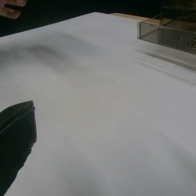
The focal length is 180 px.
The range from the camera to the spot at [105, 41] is 41 cm.
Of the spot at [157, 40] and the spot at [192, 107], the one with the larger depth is the spot at [157, 40].
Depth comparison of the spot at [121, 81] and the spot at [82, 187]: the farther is the spot at [121, 81].
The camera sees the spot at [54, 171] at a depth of 16 cm.
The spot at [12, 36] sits 53 cm from the camera.
